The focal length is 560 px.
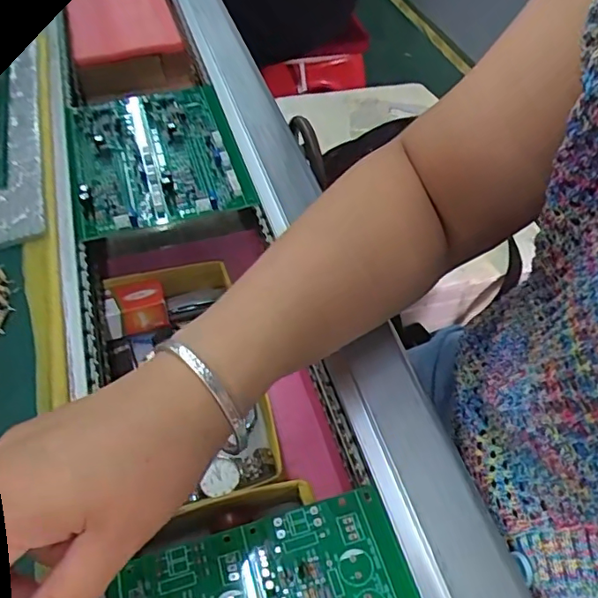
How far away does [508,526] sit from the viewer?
278 mm

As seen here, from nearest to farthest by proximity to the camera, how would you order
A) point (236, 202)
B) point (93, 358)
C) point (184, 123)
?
point (93, 358) → point (236, 202) → point (184, 123)

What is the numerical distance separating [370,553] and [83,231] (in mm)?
295

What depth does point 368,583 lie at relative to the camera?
0.261 metres

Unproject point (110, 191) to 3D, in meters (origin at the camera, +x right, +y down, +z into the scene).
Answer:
(-0.149, -0.085, 0.440)

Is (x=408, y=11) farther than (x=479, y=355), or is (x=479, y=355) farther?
(x=408, y=11)

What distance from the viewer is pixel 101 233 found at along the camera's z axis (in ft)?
1.344

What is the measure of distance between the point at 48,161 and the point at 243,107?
0.177 meters

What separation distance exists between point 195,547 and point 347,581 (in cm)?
7.5

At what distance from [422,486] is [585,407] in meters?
0.094

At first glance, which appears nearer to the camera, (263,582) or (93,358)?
(263,582)

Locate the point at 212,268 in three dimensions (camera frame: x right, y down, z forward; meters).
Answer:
(-0.074, -0.026, 0.475)

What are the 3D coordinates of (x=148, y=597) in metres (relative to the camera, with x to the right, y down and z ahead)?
(-0.069, 0.138, 0.256)

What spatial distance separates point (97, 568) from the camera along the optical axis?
0.628ft

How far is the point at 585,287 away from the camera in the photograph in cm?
23.2

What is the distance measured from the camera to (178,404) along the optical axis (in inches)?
8.20

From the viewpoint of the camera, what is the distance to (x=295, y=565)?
0.873 feet

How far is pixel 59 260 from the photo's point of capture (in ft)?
1.249

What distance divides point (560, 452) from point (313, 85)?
1.138 meters

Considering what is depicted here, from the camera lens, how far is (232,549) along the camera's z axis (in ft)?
0.888

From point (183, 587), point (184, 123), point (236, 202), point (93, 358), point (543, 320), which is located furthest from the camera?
point (184, 123)

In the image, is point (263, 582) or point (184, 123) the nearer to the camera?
point (263, 582)

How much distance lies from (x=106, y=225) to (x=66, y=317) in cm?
9.0
